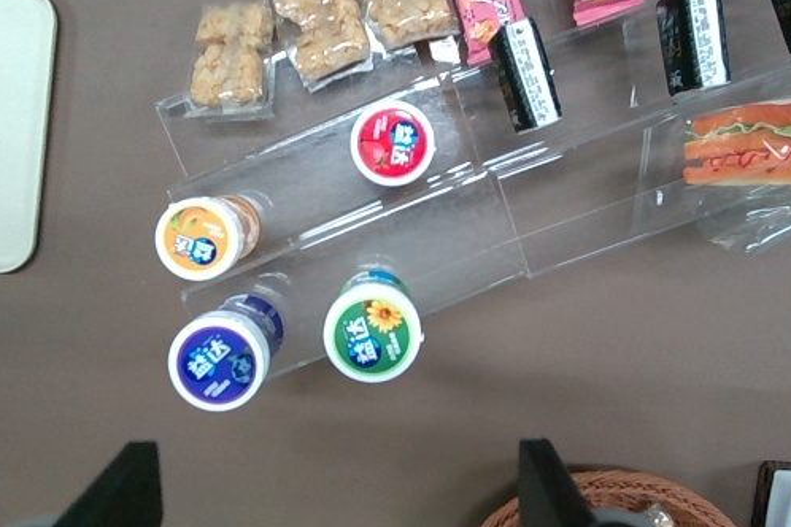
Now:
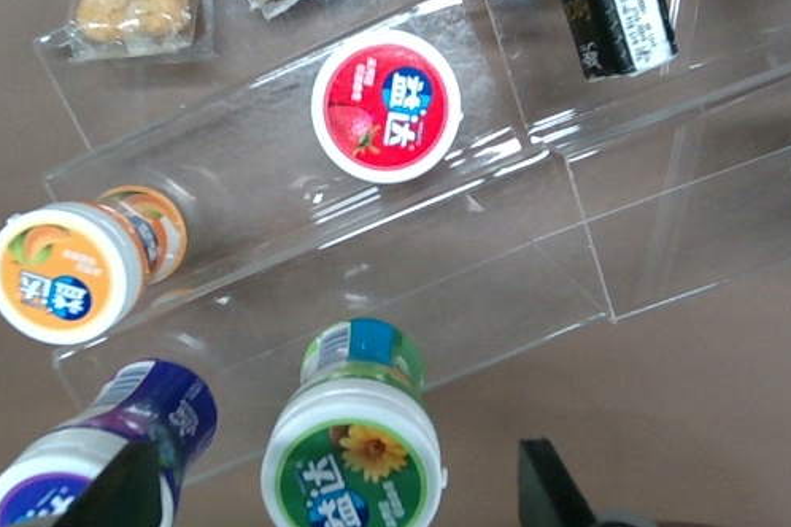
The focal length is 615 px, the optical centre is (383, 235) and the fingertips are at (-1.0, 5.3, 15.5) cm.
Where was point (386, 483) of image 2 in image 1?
[391, 333]
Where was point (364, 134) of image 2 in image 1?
[380, 157]
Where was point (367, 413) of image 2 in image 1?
[381, 294]
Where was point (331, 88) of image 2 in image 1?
[361, 131]
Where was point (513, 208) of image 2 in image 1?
[466, 205]
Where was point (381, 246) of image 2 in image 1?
[387, 228]
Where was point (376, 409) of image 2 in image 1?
[386, 292]
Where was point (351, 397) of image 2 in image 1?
[373, 287]
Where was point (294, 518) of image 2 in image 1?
[341, 355]
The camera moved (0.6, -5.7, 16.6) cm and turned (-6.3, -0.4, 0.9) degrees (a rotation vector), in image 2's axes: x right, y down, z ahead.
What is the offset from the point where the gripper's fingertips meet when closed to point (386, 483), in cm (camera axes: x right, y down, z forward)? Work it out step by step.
Match in image 1: (391, 333)
Lens distortion: small
Corrected for the turn = (391, 333) rotated by (6.3, 0.4, -0.9) degrees = (396, 264)
Shift in y = 264 - 483 = -219 px
Pixels from centre = 264 - 235 = 29 px
Depth = (focal length * move down - pixels from centre * move ahead) / shift = (615 * (-5.7) - 29 * 16.6) / (-219) = (-3505.5 - 481.4) / (-219) = -3986.9 / (-219) = 18.2 cm
Right of the camera = (x - centre x) * depth / focal length = (386 - 383) * 18.2 / 615 = 0.1 cm
Down from the camera = (y - centre y) * depth / focal length = (483 - 235) * 18.2 / 615 = 7.3 cm
Offset = (right, down, depth) - fingertips = (0.1, 7.3, 18.2) - (-1.0, 5.3, 15.5) = (1.1, 2.0, 2.7) cm
Between the fingers? no
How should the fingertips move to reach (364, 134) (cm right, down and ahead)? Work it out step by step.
Match in image 1: (380, 157)
Lens distortion: small
Corrected for the turn = (380, 157) rotated by (6.3, 0.4, -0.9) degrees = (382, 87)
Shift in y = 87 - 134 = -47 px
Pixels from centre = 87 - 235 = -148 px
Depth = (focal length * move down - pixels from centre * move ahead) / shift = (615 * (-5.7) - (-148) * 16.6) / (-47) = (-3505.5 - (-2456.8)) / (-47) = -1048.7 / (-47) = 22.3 cm
Right of the camera = (x - centre x) * depth / focal length = (364 - 383) * 22.3 / 615 = -0.7 cm
Down from the camera = (y - centre y) * depth / focal length = (134 - 235) * 22.3 / 615 = -3.7 cm
Offset = (right, down, depth) - fingertips = (-0.7, -3.7, 22.3) - (-1.0, 5.3, 15.5) = (0.3, -9.0, 6.8) cm
Between the fingers? no
